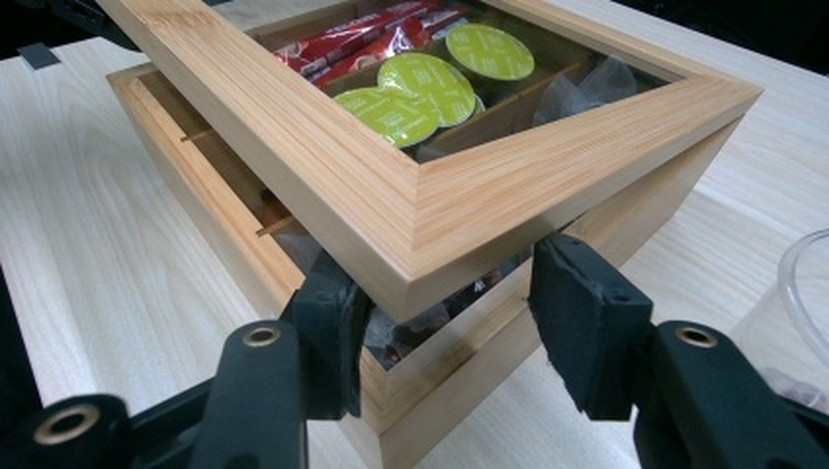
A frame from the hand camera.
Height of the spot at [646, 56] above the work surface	9cm
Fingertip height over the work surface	10cm
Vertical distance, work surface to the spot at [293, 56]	8cm
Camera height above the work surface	19cm
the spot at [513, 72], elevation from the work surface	7cm
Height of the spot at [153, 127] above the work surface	7cm
